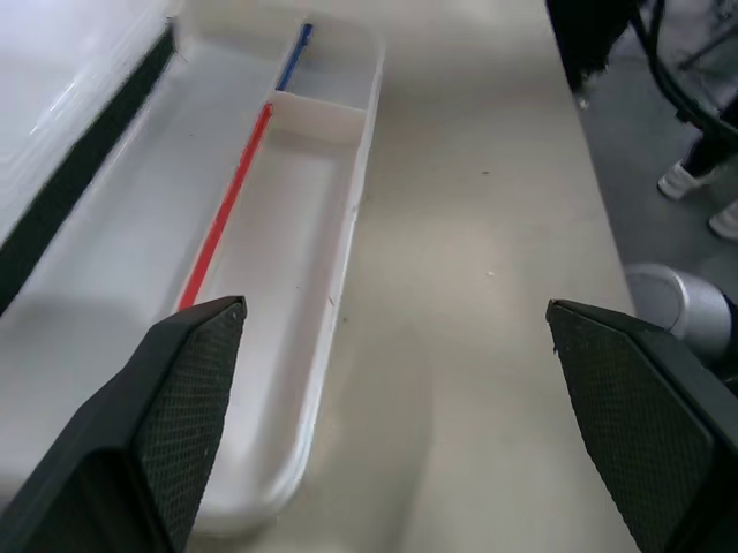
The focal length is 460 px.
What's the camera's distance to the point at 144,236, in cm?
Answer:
Around 13.5 cm
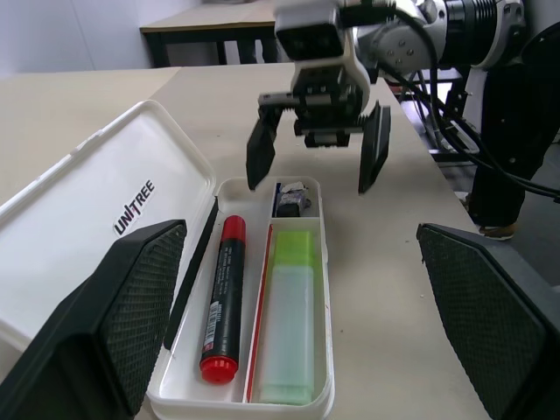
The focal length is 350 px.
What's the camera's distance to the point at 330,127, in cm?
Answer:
Around 28.6 cm
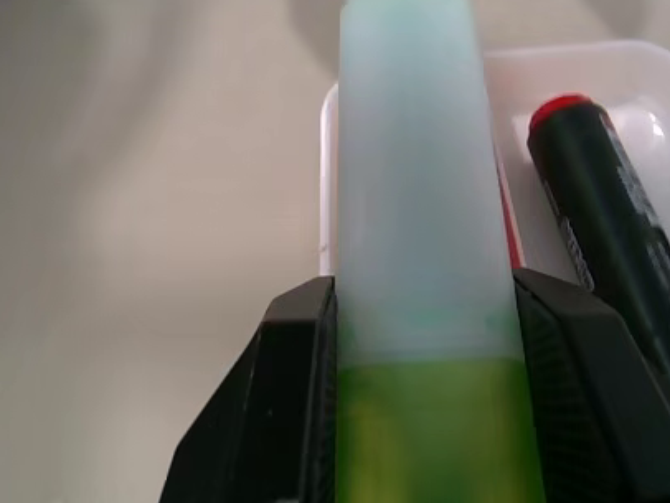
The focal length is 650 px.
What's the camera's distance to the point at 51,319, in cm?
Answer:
Around 15.5 cm
